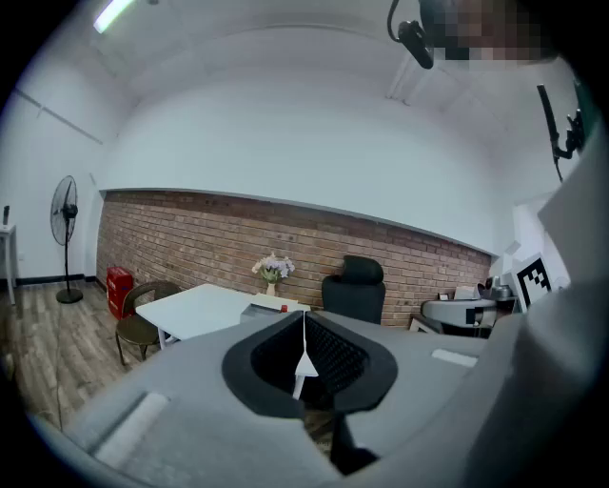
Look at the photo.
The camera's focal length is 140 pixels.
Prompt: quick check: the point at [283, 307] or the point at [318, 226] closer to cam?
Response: The point at [283, 307]

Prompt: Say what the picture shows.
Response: A fisheye view of a room with a white table, flowers, chairs and a standing fan in front of a wall that is brick below and white above.

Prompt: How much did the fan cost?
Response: I can't tell the fan's price from a photo.

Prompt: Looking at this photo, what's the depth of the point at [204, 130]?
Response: 35.5 inches

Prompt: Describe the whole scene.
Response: The room has a wood-look floor and a wall with brick on its lower part and white above. A white table with flowers stands near a black office chair, with a brown chair, a red box-like object and a standing fan to the left. Large grey surfaces and a black mesh-like part fill the foreground, and part of a blurred-out figure shows at the top right.

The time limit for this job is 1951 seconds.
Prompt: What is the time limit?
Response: The time limit is 1951 seconds.

